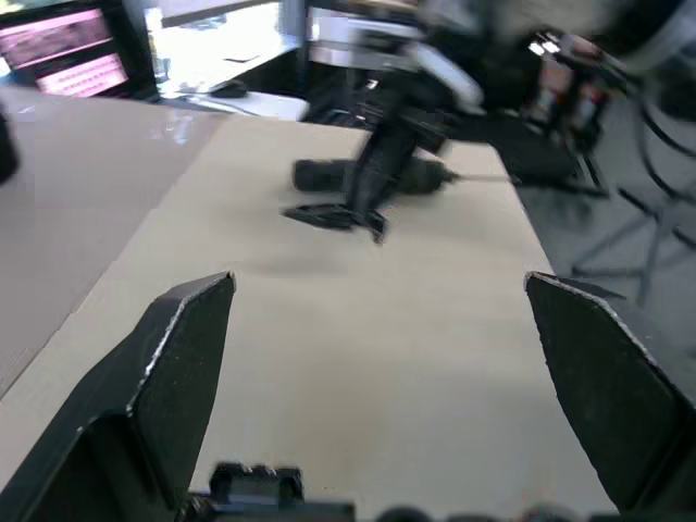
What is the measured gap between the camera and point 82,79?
82.2 centimetres

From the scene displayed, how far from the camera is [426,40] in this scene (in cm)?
29.0

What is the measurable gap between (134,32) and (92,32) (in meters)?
0.08

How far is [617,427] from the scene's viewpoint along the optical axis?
69 mm

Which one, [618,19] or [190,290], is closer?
[190,290]

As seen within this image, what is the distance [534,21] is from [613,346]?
0.962 feet

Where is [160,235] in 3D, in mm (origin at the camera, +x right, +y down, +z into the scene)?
(-162, -20, 374)

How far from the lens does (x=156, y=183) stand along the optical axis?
43.0cm

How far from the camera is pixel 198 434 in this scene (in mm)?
78

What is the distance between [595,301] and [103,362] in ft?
0.27

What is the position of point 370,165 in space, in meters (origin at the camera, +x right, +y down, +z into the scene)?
(0.017, -0.066, 0.304)

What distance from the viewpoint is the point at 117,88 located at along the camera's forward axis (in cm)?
86.6

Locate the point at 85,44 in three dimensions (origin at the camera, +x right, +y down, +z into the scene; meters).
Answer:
(-0.505, -0.415, 0.823)

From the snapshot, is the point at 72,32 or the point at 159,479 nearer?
the point at 159,479

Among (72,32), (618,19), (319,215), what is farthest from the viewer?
(72,32)

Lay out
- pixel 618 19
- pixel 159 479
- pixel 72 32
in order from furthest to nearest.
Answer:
pixel 72 32
pixel 618 19
pixel 159 479

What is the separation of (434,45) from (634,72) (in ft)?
0.48

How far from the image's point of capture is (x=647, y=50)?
28.7 cm

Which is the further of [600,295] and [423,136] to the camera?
[423,136]

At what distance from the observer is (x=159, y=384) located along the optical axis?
0.06 meters

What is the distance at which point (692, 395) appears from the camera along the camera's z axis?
0.190ft

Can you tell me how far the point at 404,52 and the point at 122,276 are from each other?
0.862ft

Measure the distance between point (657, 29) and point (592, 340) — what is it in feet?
0.99
